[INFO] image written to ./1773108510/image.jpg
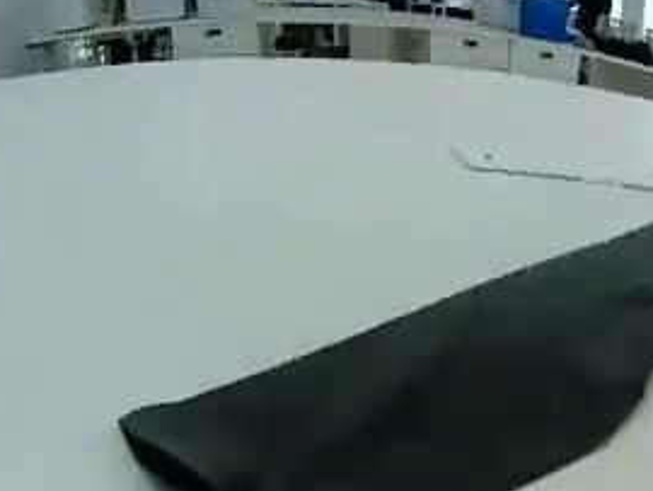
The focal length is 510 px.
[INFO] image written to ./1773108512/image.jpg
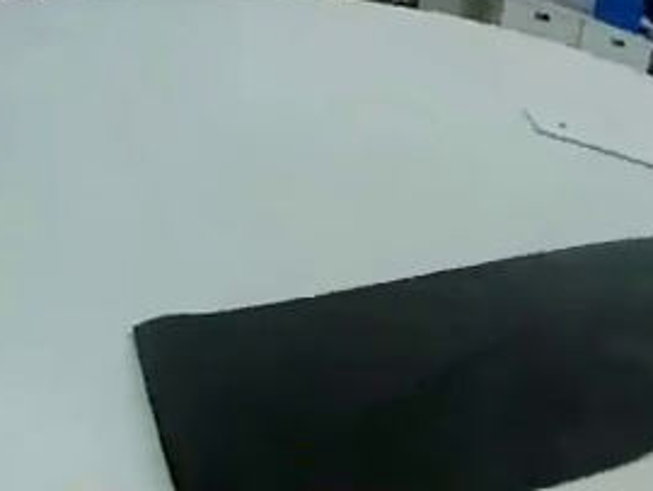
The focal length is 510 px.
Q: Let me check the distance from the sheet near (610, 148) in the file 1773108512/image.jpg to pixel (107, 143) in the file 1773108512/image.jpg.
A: Just about 16.7 inches.
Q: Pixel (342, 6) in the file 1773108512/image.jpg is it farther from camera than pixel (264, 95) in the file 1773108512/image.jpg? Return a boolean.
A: true
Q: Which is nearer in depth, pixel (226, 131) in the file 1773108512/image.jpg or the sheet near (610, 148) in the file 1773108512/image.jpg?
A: Pixel (226, 131) in the file 1773108512/image.jpg is closest.
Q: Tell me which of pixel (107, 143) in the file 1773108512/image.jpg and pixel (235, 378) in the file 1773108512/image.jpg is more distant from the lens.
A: Pixel (107, 143) in the file 1773108512/image.jpg is further.
